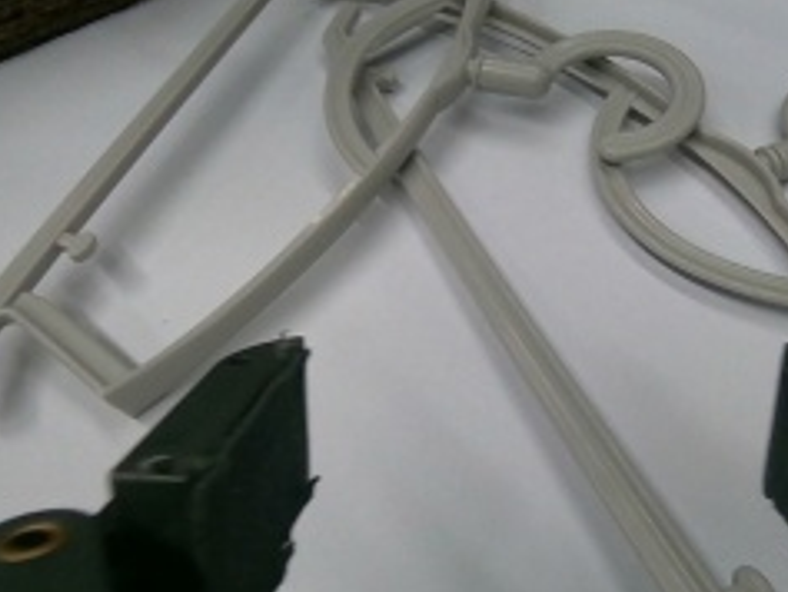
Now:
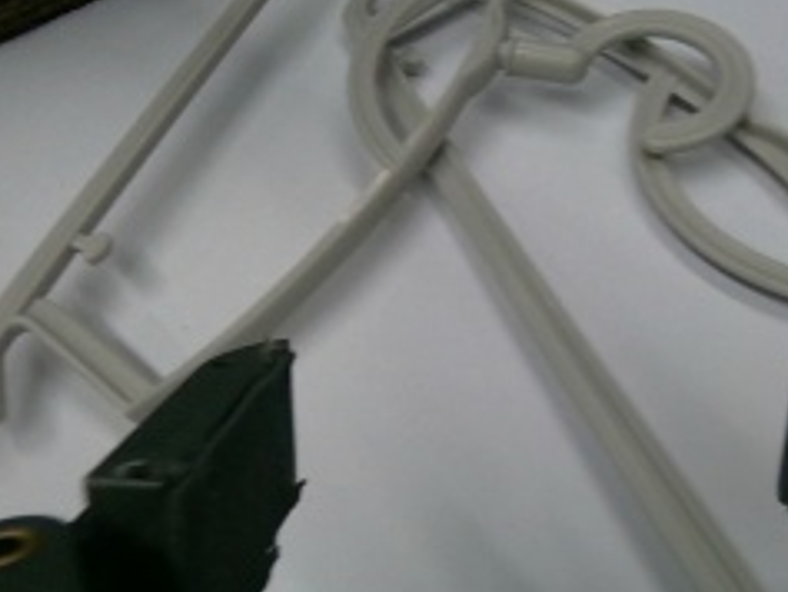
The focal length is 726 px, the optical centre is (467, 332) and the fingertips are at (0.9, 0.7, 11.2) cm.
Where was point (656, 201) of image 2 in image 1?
[612, 205]
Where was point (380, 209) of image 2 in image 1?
[351, 212]
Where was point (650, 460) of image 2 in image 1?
[603, 444]
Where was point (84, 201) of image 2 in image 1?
[72, 202]
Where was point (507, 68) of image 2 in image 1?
[474, 83]
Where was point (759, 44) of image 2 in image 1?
[710, 63]
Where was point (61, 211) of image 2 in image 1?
[50, 211]
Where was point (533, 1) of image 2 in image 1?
[501, 24]
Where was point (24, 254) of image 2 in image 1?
[13, 251]
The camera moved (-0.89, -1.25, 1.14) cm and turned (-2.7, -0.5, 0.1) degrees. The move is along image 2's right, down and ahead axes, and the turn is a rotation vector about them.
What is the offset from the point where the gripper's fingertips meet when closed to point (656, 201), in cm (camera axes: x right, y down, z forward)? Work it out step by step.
Match in image 1: (612, 205)
Lens distortion: small
With the camera's turn undone = (612, 205) rotated by (2.7, 0.5, -0.1) degrees = (620, 169)
Parallax in x = 620 − 656 = -36 px
Pixels from centre = 620 − 467 = 153 px
Depth = (focal length × move right − pixels from centre × move ahead) ÷ parallax = (726 × (-0.89) − 153 × 1.14) ÷ (-36) = (-646.14 − 174.42) ÷ (-36) = -820.56 ÷ (-36) = 22.8 cm
Right of the camera = (x − centre x) × depth ÷ focal length = (656 − 467) × 22.8 ÷ 726 = 5.9 cm
Down from the camera = (y − centre y) × depth ÷ focal length = (201 − 332) × 22.8 ÷ 726 = -4.1 cm
From the fingertips = (right, down, depth) − fingertips = (5.9, -4.1, 22.8) − (0.9, 0.7, 11.2) = (5.0, -4.8, 11.6) cm
Is that point where the fingertips would close? no
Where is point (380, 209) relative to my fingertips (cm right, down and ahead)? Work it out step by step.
Match in image 1: (351, 212)
Lens distortion: small
With the camera's turn undone = (351, 212) rotated by (2.7, 0.5, -0.1) degrees = (356, 177)
Parallax in y = 177 − 209 = -32 px
Pixels from centre = 177 − 332 = -155 px
Depth = (focal length × move down − pixels from centre × move ahead) ÷ parallax = (726 × (-1.25) − (-155) × 1.14) ÷ (-32) = (-907.5 − (-176.7)) ÷ (-32) = -730.8 ÷ (-32) = 22.8 cm
Right of the camera = (x − centre x) × depth ÷ focal length = (380 − 467) × 22.8 ÷ 726 = -2.7 cm
Down from the camera = (y − centre y) × depth ÷ focal length = (209 − 332) × 22.8 ÷ 726 = -3.9 cm
From the fingertips = (right, down, depth) − fingertips = (-2.7, -3.9, 22.8) − (0.9, 0.7, 11.2) = (-3.6, -4.6, 11.6) cm
Is that point where the fingertips would close? no
